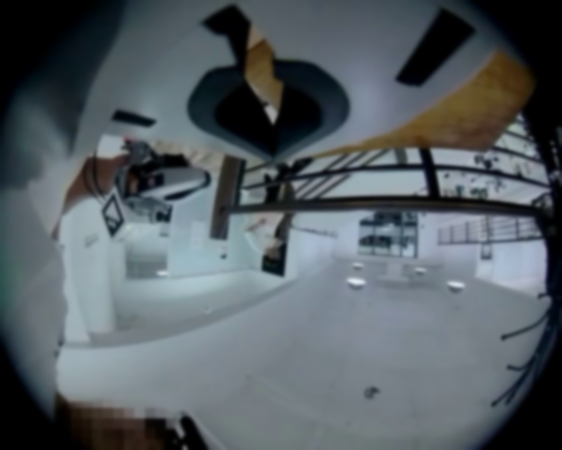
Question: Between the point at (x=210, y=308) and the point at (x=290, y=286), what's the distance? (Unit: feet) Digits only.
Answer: 6.1

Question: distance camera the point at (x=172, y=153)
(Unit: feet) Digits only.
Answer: 5.8

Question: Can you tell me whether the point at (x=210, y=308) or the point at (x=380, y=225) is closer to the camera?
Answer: point at (x=210, y=308)

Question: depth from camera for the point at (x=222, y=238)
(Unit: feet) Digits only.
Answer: 4.5

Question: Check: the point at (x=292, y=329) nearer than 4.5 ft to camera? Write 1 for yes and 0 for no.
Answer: 0

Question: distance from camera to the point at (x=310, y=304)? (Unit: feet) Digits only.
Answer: 11.4

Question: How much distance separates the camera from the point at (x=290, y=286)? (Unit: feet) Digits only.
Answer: 8.8

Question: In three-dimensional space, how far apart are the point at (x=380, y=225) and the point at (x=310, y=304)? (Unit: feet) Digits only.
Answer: 18.4

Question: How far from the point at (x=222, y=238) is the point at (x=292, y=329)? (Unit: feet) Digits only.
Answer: 9.2

